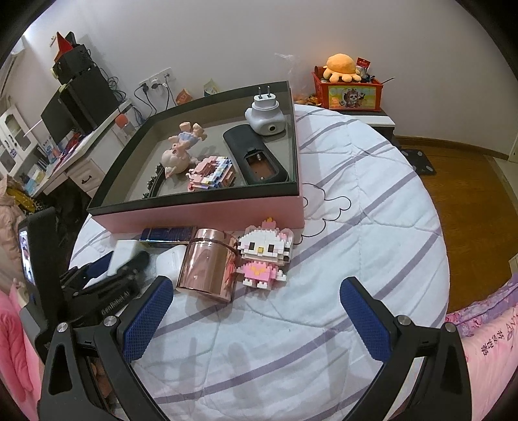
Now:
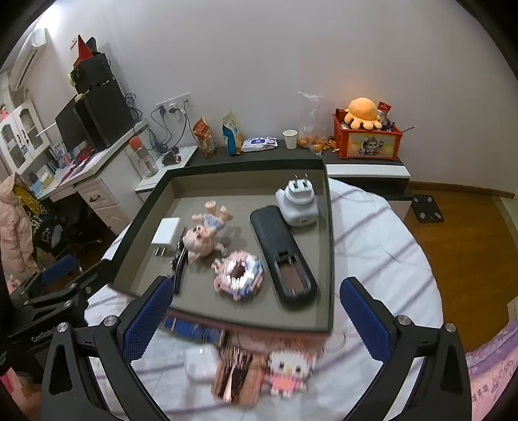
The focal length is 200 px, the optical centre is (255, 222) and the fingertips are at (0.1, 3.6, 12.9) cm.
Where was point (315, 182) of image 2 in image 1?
[283, 103]
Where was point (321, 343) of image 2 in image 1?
[298, 226]
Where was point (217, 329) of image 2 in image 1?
[189, 227]
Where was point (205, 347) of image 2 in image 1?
[176, 247]
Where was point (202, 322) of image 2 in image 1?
[175, 225]
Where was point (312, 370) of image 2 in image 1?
[288, 249]
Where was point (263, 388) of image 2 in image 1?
[237, 287]
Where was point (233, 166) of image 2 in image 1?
[206, 100]
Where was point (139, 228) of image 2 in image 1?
[124, 162]
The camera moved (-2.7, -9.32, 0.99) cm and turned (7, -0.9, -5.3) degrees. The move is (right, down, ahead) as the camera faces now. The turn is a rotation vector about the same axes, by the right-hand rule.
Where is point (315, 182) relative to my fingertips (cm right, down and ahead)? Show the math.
Same point in image 1: (283, 103)
Lens distortion: too large to triangulate
Depth by eye: about 29.9 cm
Right of the camera: about 9.4 cm
Down from the camera: about -6.2 cm
Offset = (right, down, depth) - fingertips = (9.4, -6.2, 29.9) - (0.1, 3.6, 12.9) = (9.3, -9.8, 17.0) cm
Between the fingers? no
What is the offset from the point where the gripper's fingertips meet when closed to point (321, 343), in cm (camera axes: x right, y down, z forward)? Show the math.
Same point in image 1: (298, 226)
Lens distortion: too large to triangulate
Depth by eye: about 17.1 cm
Right of the camera: about 6.9 cm
Down from the camera: about 12.6 cm
Offset = (right, down, depth) - fingertips = (6.9, 12.6, 17.1) - (0.1, 3.6, 12.9) = (6.8, 9.0, 4.2) cm
Between the fingers? no
